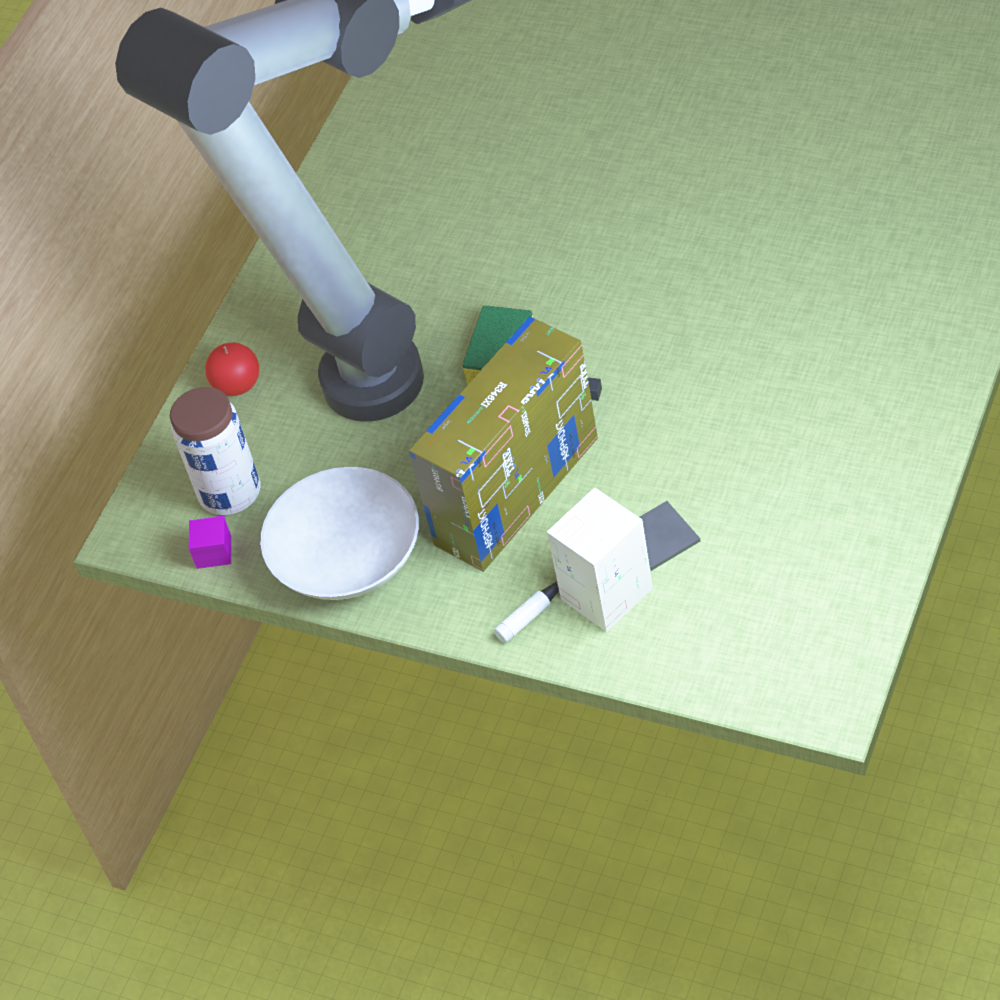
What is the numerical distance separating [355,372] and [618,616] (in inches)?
16.79

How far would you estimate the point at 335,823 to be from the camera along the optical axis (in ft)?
11.483

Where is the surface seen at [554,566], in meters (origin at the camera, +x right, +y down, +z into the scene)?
(0.056, 0.068, 2.602)

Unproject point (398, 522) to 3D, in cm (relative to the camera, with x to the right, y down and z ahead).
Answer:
(-10.9, 2.4, 271.9)

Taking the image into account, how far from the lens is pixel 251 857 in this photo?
3486 mm

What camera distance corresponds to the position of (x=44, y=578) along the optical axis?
3080mm

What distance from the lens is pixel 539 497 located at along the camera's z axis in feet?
8.917

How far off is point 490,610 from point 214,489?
336mm

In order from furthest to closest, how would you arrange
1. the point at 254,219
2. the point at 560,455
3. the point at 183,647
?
the point at 183,647 → the point at 560,455 → the point at 254,219

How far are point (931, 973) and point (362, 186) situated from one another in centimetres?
123.6

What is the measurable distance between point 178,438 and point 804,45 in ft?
3.152

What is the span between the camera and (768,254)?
9.519ft

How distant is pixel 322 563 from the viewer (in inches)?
106.99

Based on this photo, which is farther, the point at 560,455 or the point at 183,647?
the point at 183,647

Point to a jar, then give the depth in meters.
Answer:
(214, 450), 2.686 meters

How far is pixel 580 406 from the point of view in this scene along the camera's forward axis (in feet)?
8.876

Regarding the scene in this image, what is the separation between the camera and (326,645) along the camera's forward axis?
3684 mm

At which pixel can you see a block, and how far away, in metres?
(210, 542), 2.712 metres
